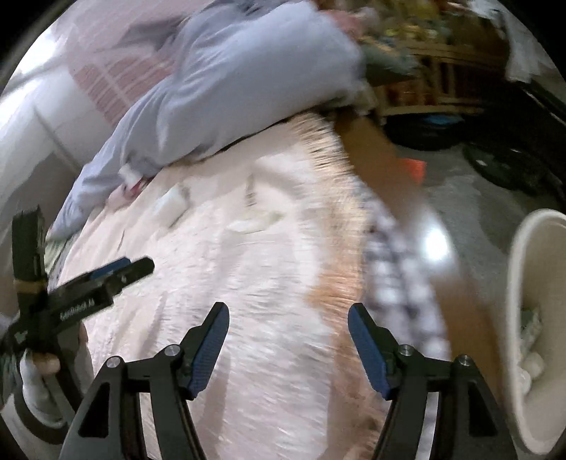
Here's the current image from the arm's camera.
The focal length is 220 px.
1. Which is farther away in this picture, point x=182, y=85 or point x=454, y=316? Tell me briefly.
Farther: point x=182, y=85
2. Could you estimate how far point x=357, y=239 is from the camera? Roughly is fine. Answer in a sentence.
Its depth is about 16cm.
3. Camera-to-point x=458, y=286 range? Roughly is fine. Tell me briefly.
13cm, roughly.
